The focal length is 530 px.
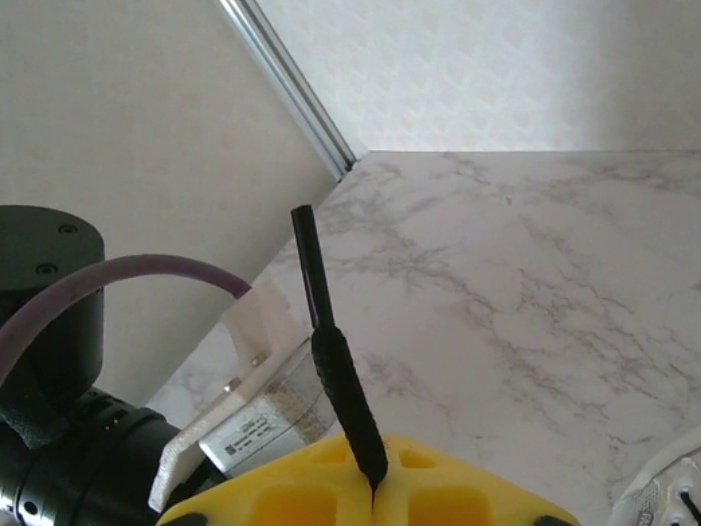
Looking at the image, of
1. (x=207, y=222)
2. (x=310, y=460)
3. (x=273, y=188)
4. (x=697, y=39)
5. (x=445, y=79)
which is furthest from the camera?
(x=273, y=188)

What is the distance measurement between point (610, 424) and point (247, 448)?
1.007 feet

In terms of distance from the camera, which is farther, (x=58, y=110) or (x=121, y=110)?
(x=121, y=110)

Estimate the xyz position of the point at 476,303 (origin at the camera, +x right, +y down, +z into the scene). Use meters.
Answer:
(0.126, 0.041, 0.527)

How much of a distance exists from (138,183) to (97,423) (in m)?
0.583

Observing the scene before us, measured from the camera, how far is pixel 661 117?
0.509 m

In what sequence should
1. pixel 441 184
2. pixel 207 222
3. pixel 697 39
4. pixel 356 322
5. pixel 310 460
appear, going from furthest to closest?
1. pixel 207 222
2. pixel 441 184
3. pixel 356 322
4. pixel 697 39
5. pixel 310 460

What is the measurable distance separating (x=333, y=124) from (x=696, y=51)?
56.4 centimetres

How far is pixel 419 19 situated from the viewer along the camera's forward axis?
0.604 metres

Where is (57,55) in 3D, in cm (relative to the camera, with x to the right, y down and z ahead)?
(-35.8, -25.3, 65.1)

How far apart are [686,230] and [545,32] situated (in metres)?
0.234

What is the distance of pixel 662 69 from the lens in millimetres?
470

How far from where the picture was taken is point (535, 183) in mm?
608

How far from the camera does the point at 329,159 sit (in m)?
0.937

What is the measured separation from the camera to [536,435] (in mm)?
401

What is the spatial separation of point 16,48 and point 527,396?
2.207 ft

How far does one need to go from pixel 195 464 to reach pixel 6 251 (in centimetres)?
10.0

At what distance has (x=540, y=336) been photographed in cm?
46.1

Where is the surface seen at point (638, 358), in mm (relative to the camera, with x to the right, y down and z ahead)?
(223, 74, 399)

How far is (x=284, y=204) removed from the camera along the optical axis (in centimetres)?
89.9

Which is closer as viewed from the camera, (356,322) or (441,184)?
(356,322)

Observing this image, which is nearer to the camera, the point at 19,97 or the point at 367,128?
the point at 19,97

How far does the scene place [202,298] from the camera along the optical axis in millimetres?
823
